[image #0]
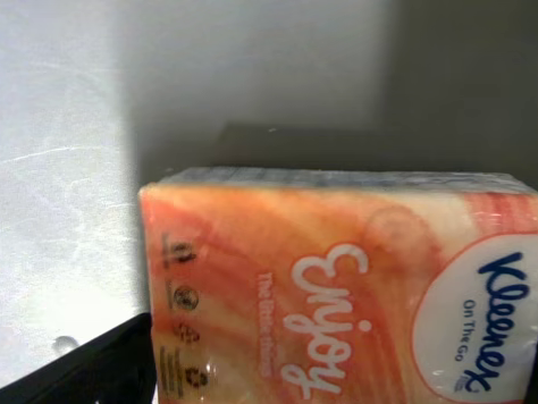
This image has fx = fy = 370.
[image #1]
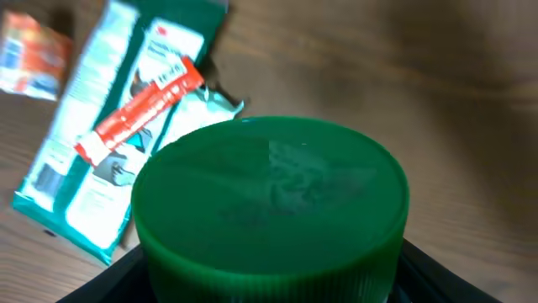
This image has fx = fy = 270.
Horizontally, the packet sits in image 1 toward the left.
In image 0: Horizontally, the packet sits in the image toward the right.
